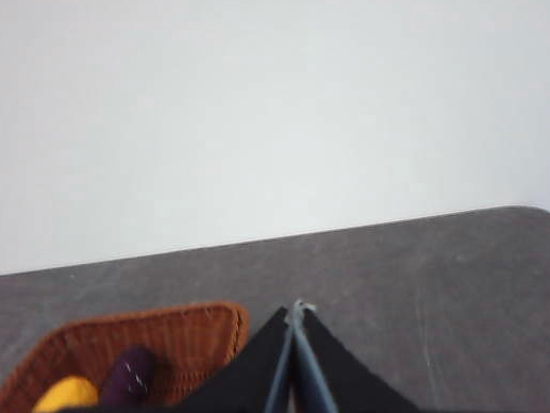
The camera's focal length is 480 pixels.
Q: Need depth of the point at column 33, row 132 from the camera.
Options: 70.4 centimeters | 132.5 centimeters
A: 70.4 centimeters
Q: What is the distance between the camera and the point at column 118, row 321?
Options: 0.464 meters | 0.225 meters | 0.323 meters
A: 0.464 meters
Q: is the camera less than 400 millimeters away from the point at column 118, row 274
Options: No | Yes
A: No
